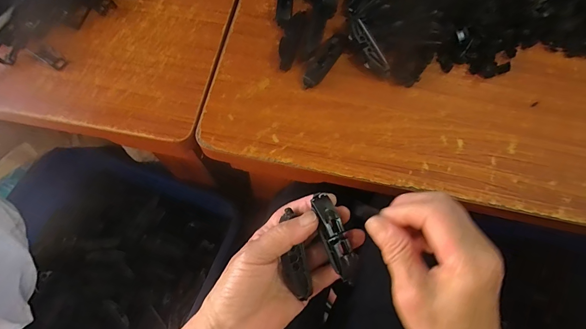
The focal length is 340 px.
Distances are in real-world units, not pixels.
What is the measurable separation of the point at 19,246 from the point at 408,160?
2.004 ft

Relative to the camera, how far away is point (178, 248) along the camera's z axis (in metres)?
0.720

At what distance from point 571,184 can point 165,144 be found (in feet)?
1.539

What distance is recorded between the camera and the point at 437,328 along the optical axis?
0.217 m

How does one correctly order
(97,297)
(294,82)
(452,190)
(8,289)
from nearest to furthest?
(452,190) < (294,82) < (8,289) < (97,297)

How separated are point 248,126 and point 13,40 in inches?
11.24

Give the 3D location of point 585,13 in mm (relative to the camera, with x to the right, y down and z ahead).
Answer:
(345, -178, 393)

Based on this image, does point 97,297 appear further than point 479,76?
Yes

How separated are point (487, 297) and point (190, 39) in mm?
381

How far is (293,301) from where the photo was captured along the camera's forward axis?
0.302 m

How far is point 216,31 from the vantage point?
1.304ft

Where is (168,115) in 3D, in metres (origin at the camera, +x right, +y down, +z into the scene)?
(-0.131, -0.051, 0.354)

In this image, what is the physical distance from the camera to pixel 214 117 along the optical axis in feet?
1.166

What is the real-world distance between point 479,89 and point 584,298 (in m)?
0.479

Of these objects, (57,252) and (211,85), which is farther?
(57,252)

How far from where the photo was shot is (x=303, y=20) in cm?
39.3

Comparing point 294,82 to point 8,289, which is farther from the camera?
point 8,289

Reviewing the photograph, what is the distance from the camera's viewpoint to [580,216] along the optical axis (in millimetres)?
329

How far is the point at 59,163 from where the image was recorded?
656 mm

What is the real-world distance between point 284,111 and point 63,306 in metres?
0.627

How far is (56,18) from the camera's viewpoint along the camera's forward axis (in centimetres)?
38.7

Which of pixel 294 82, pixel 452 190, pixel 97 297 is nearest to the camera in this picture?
pixel 452 190

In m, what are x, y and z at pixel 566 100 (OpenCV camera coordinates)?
(0.311, -0.073, 0.379)
